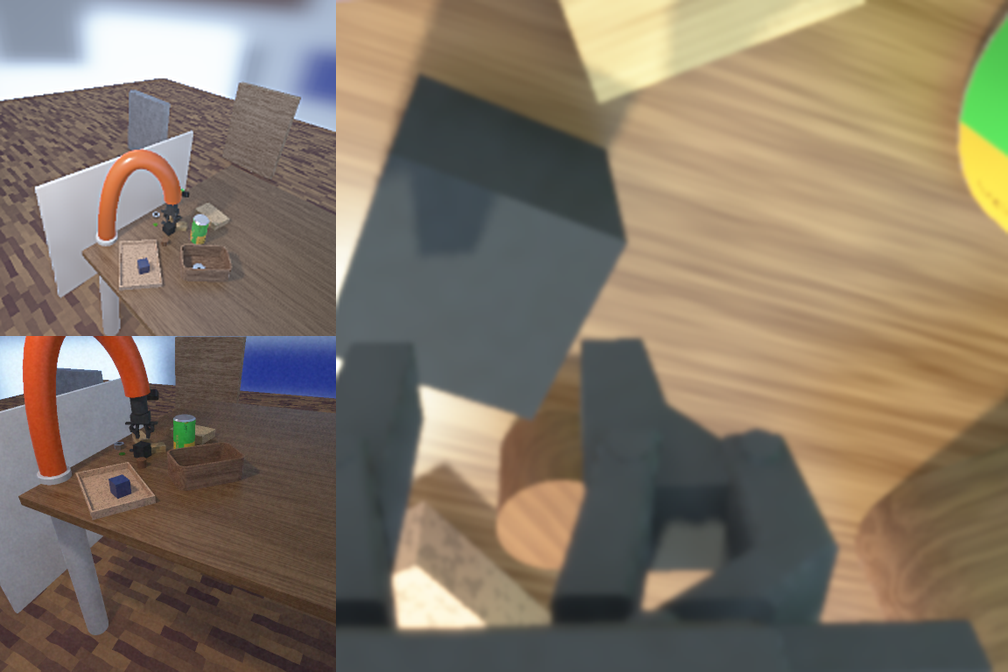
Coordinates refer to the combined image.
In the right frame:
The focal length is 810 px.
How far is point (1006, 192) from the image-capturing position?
0.16 metres

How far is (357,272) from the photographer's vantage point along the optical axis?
0.13 meters

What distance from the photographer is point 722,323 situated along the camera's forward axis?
195mm

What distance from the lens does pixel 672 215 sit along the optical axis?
0.18 metres

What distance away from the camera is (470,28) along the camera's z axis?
5.77 inches

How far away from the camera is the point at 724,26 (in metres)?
0.14

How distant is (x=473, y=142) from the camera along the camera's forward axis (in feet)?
0.44
